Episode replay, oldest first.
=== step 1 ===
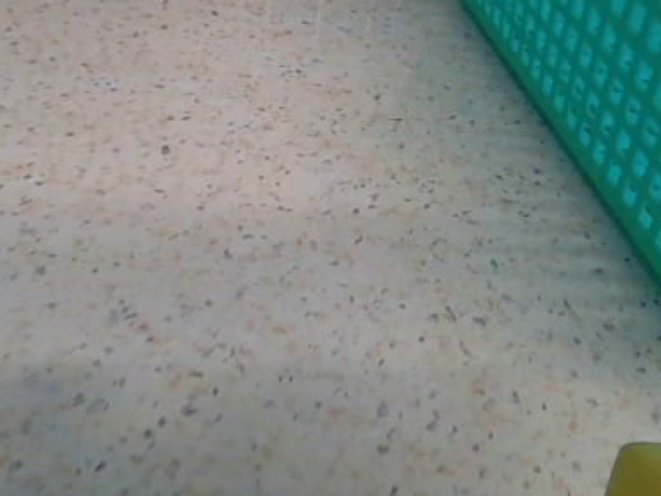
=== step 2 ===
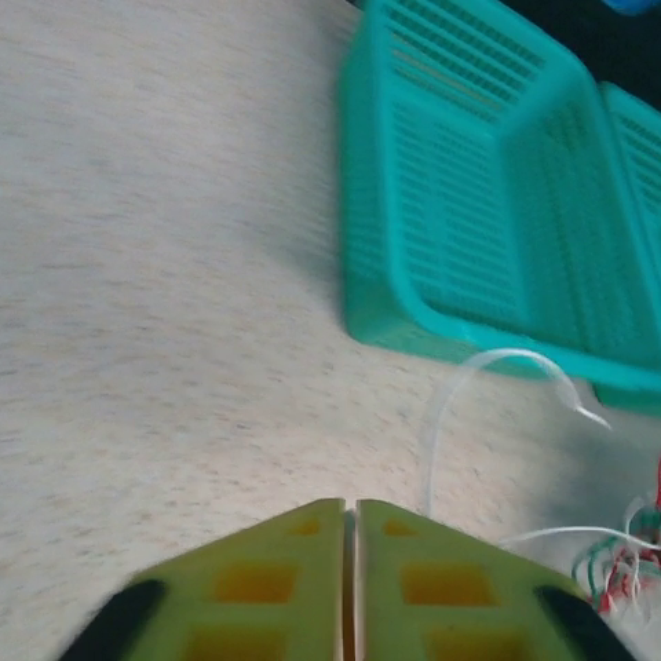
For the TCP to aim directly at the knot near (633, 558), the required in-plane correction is 18 centimeters right and 21 centimeters down.
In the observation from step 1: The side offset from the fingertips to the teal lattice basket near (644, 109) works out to 11 centimeters right.
